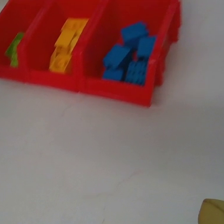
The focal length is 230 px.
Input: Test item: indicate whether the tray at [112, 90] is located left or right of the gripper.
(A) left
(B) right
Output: B
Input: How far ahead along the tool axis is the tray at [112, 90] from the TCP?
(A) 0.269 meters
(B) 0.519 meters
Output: A
